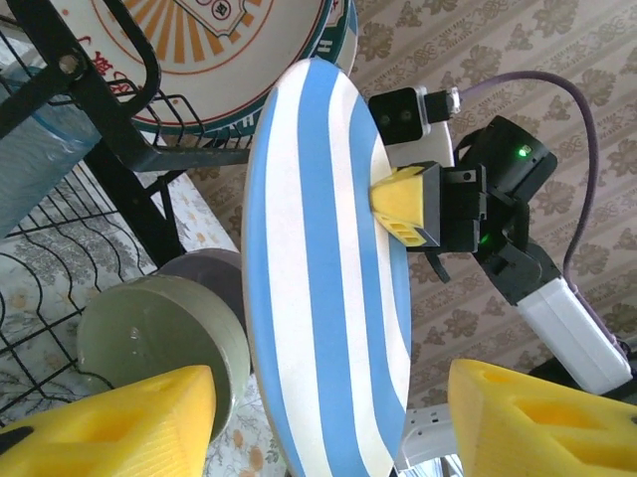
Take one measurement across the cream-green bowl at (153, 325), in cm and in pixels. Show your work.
True size ~ 14.5 cm
Opposite edges: (91, 301), (246, 383)
Size in the image = sqrt((246 - 91)**2 + (383 - 301)**2) = 175 px
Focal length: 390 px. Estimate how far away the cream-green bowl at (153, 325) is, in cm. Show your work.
Distance from the camera = focal length * true size / size in the image = 390 * 14.5 / 175 = 32.3 cm
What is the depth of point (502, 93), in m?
0.692
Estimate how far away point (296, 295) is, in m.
0.129
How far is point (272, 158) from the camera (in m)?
0.123
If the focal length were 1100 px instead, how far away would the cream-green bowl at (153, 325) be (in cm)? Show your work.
Distance from the camera = focal length * true size / size in the image = 1100 * 14.5 / 175 = 91.1 cm
